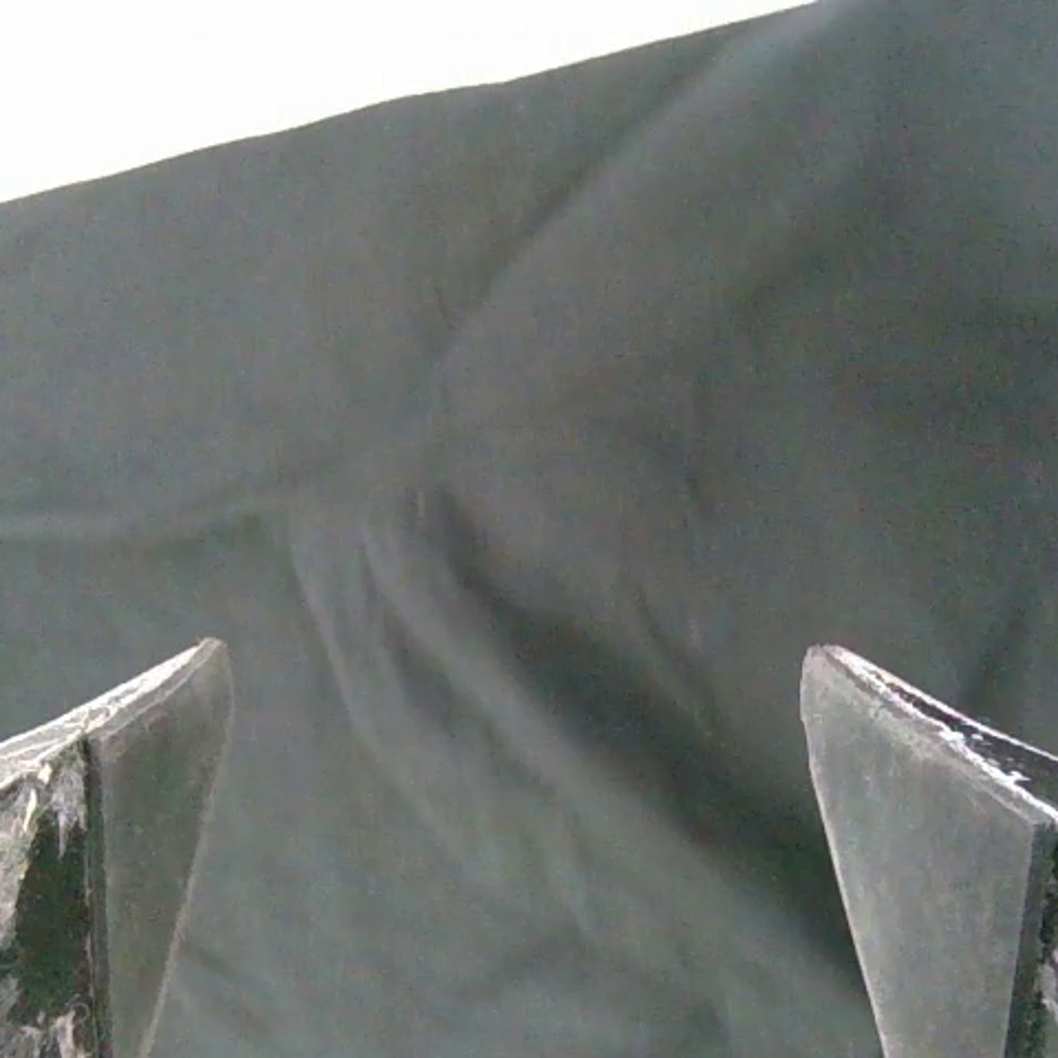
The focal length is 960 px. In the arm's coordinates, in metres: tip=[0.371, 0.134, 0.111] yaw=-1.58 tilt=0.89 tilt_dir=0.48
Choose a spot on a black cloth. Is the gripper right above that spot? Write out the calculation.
Black cloth: at (686, 358)
Going straight down, the gripper lands at: (719, 584)
Error right in the image ≈ -0.007 m
Error up in the image ≈ 0.054 m
Image right, in the arm's axes = (cos(yaw), sin(yaw)) = (cos(-1.58), sin(-1.58)) = (-0.009, -1.000)
Image up, in the arm's axes = (-sin(yaw), cos(yaw)) = (1.000, -0.009)
Move = error right × image right + error up × image up = -0.007 × (-0.009, -1.000) + 0.054 × (1.000, -0.009) = (0.054, 0.007) m
Target = tip + move = (0.371, 0.134) + (0.054, 0.007) = (0.425, 0.141) m
Distance to move = √(0.054² + 0.007²) = 0.054 m
Lined up (within 0.02 m)? 0.054 ≥ 0.02, so no
